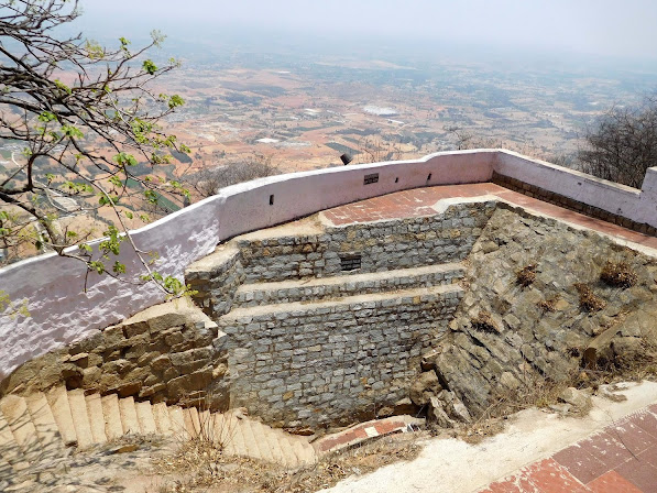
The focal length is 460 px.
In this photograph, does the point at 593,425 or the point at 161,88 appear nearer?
the point at 593,425

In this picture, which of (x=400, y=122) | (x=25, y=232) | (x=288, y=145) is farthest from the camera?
(x=400, y=122)

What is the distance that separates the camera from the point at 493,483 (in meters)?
3.91

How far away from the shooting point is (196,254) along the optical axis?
24.0 feet

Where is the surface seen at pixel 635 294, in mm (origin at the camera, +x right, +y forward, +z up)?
(4972, 7414, -774)

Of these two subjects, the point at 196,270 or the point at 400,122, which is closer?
the point at 196,270

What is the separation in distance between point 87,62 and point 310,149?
1577 inches

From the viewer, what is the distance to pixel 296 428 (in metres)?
8.63

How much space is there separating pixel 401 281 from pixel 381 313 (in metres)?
0.74

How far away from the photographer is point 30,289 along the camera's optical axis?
17.9 ft

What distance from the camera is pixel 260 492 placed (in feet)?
14.3

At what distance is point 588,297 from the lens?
7.78m

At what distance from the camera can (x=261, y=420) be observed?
27.4 feet

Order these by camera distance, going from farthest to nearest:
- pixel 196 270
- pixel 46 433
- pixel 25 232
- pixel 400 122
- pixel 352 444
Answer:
pixel 400 122
pixel 352 444
pixel 196 270
pixel 46 433
pixel 25 232

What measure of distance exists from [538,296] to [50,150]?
7.89 m

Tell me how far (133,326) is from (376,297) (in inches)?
167

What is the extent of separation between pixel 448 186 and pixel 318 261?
14.5ft

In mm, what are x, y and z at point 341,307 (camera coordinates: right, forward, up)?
(238, 8252, -1104)

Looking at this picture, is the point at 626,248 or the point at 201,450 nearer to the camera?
the point at 201,450

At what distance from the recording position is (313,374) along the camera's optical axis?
8.49m

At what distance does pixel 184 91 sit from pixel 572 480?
79.4m

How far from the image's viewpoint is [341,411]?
891 cm

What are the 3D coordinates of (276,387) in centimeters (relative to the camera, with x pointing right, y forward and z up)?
(-94, 828, -257)
